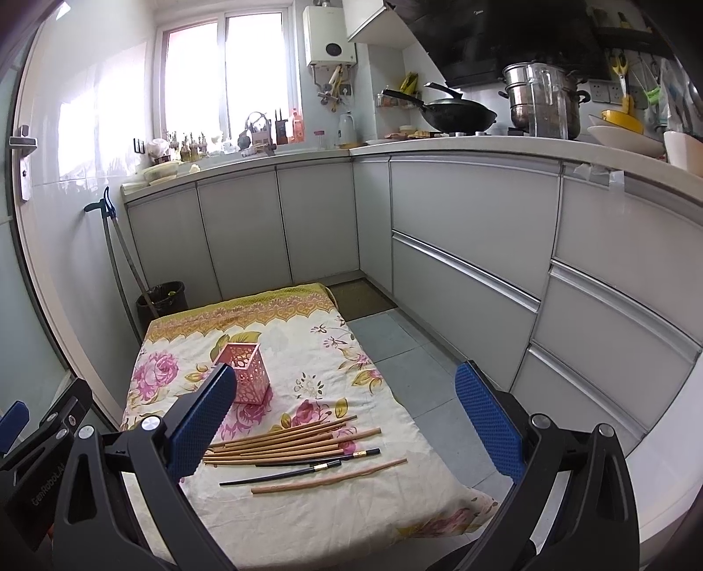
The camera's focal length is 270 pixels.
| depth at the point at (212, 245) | 123.6 centimeters |
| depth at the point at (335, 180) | 134.4 centimeters |
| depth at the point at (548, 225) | 45.9 centimeters |
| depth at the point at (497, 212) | 59.8 centimeters |
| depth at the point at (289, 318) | 75.1 centimeters |
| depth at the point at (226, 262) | 129.8 centimeters |
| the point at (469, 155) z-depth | 61.9 centimeters |
